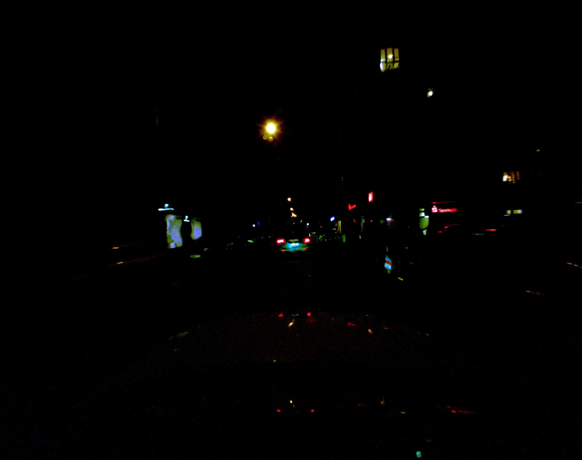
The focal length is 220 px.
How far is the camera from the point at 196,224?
21012 mm

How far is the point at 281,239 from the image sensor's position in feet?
38.7

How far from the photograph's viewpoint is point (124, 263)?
5.69 metres

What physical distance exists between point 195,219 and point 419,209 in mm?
24286

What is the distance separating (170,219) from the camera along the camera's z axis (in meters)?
17.3

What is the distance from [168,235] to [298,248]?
1152cm

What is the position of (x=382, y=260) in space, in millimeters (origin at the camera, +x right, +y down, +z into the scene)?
(2114, 761, 5285)

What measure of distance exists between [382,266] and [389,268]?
6.6 inches

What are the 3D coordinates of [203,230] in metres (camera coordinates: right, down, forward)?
(-8.97, 0.18, 21.30)

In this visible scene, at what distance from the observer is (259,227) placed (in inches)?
2043

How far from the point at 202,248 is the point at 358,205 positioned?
1782 cm

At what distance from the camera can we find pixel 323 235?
26343 millimetres

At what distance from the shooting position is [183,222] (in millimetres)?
17630

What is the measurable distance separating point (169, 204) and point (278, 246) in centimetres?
827

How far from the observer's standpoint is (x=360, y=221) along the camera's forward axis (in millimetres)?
30274

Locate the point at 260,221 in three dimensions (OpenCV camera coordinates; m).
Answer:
(-8.82, -1.81, 55.45)

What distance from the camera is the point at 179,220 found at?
17.4 metres
